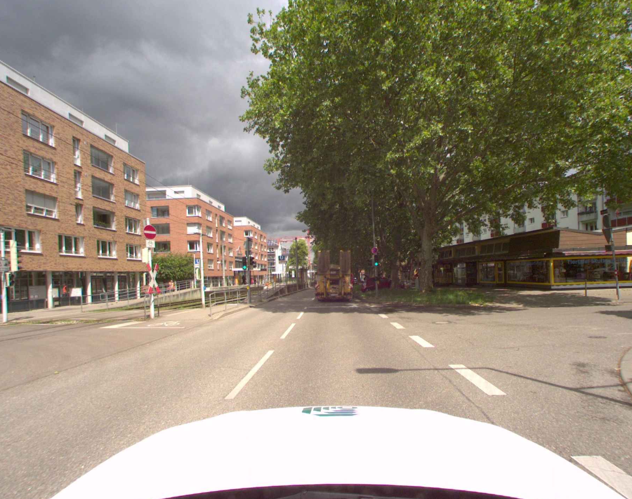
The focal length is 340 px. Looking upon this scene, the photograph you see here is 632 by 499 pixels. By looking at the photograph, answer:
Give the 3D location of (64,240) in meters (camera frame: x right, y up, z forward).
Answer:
(-20.38, 0.67, 28.34)

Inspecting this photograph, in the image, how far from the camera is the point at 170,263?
1657 inches

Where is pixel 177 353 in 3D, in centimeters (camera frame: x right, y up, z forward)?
(-295, -219, 716)

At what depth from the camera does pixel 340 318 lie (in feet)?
43.3

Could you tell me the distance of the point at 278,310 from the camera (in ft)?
55.5

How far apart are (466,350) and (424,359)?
4.01 ft

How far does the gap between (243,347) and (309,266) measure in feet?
198

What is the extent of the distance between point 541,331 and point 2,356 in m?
12.6

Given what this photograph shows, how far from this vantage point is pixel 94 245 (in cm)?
3114

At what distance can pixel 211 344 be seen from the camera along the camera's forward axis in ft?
26.9

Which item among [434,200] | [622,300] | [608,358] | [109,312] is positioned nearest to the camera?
[608,358]

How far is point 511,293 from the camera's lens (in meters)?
20.3

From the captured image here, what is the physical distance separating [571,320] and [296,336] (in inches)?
332

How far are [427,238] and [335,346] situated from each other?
1553 centimetres

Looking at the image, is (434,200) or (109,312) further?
(434,200)

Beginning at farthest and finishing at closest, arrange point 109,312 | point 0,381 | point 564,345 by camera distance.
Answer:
point 109,312 > point 564,345 > point 0,381

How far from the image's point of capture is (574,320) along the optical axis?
1005 centimetres

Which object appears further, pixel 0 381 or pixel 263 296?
pixel 263 296

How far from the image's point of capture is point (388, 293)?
2599cm

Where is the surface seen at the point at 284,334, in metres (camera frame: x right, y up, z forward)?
(-0.89, -2.37, 9.49)

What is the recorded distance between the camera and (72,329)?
11.4 metres

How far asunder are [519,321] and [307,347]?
284 inches

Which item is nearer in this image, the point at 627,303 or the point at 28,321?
the point at 627,303
